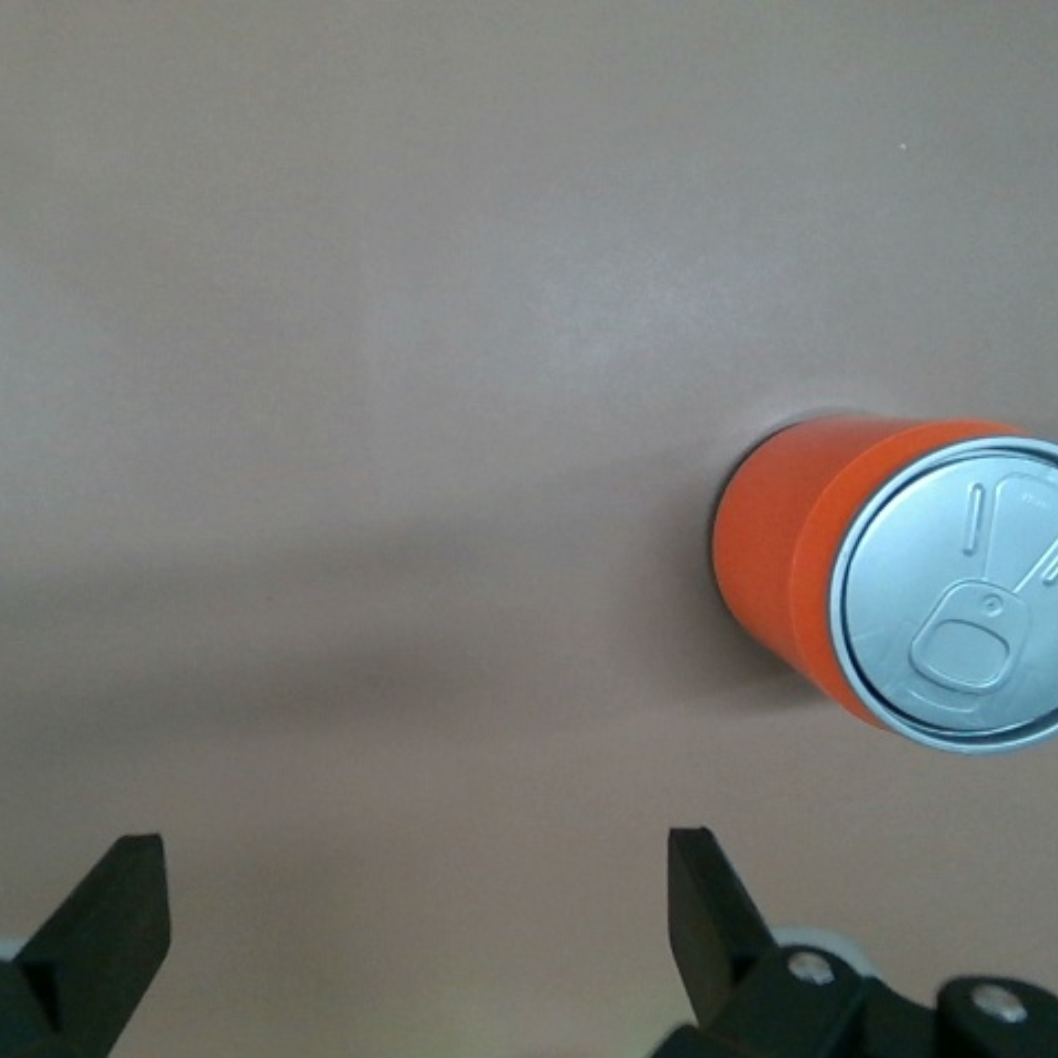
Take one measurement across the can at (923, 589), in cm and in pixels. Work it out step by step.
Real size ≈ 16.7 cm
Edges: (869, 722), (992, 422)
Size in pixels = √((992 − 869)² + (722 − 422)²) = 324 px
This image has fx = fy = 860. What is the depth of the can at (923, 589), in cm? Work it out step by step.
Distance from the camera = focal length × real size / size in pixels = 860 × 16.7 / 324 = 44.3 cm
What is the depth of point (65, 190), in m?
0.608
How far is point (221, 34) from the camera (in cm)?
59.1
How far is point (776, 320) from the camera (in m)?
0.615
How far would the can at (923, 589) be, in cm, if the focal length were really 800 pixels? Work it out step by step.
Distance from the camera = focal length × real size / size in pixels = 800 × 16.7 / 324 = 41.2 cm
